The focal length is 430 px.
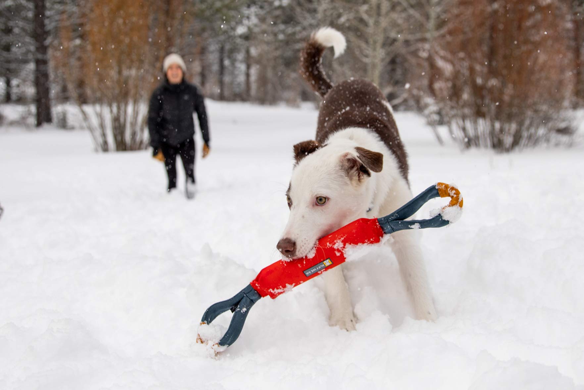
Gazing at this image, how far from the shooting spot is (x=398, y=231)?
2.69 m

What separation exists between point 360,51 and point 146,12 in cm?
954

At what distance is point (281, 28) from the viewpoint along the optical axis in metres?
28.1

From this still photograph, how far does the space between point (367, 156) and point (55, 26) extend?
774 inches

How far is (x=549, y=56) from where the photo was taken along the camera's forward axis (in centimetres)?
779

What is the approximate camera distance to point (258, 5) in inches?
1119

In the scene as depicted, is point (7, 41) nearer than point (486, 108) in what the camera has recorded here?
No

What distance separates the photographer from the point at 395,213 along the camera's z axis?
2.31 m

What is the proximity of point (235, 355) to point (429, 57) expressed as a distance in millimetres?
8898

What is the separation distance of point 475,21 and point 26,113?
1850cm

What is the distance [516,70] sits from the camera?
794cm

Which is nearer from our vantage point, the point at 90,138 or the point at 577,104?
the point at 577,104

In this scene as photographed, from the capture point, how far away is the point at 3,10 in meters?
16.6

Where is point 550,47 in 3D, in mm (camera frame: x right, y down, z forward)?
(4702, -2668, 7828)

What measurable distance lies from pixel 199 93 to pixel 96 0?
21.5ft

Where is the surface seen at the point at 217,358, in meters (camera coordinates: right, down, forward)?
(-0.38, 0.82, 2.16)

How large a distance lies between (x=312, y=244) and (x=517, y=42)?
7552mm

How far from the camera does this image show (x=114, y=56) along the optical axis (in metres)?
10.9

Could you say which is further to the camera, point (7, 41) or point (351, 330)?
point (7, 41)

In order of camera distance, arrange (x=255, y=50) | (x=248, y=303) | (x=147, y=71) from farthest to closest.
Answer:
(x=255, y=50)
(x=147, y=71)
(x=248, y=303)

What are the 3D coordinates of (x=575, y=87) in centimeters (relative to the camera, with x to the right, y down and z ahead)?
(659, -249, 999)

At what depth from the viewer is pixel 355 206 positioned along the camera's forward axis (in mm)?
2588

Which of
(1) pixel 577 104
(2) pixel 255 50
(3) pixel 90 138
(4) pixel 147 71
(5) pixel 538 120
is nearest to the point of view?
(5) pixel 538 120
